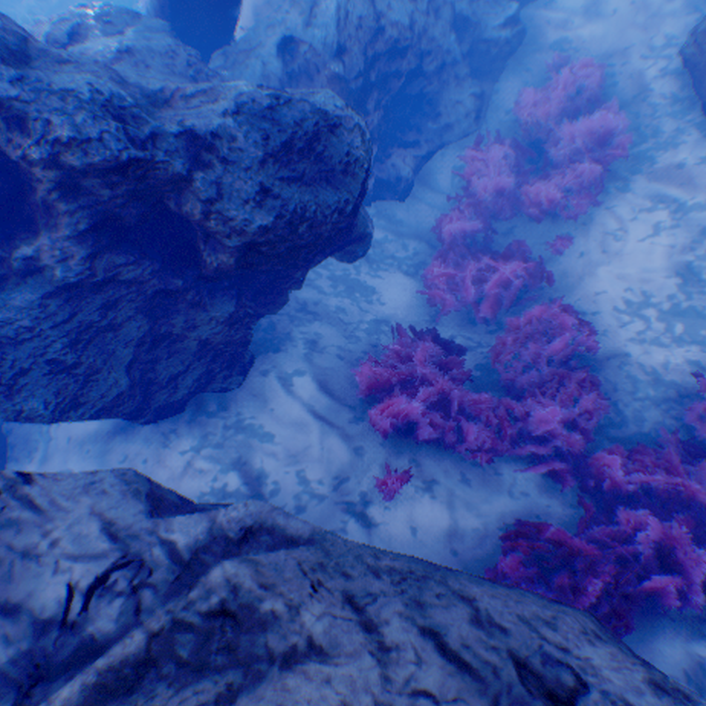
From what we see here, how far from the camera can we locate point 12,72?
4564 millimetres

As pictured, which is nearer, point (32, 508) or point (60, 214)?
point (32, 508)

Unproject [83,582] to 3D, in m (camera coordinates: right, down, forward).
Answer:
(-1.76, 1.51, 3.31)

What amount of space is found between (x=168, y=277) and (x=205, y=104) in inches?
73.1

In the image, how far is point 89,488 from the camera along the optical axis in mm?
3866

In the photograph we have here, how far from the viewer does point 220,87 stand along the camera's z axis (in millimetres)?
5155

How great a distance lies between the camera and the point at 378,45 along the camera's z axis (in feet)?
27.5

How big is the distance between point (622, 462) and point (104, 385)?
601 cm

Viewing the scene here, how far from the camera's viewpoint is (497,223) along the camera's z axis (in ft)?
29.7

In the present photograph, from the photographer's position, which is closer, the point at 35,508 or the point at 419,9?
the point at 35,508

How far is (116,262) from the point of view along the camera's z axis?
5.26 m

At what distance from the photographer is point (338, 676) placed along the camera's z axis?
238 cm

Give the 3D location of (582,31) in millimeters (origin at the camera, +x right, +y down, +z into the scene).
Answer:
(4679, -6513, 9663)

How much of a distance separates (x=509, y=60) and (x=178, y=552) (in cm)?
1119

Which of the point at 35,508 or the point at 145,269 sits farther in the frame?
the point at 145,269

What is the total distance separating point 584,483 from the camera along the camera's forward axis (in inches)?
221

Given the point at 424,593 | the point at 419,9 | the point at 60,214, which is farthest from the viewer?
the point at 419,9

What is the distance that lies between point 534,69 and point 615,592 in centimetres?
990

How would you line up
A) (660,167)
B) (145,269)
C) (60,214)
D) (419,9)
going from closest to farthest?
(60,214) → (145,269) → (660,167) → (419,9)

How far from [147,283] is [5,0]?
16306 mm

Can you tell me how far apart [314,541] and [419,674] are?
131 centimetres

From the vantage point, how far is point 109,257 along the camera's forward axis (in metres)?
5.22

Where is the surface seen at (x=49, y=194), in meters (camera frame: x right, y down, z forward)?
(-2.88, -1.51, 4.83)
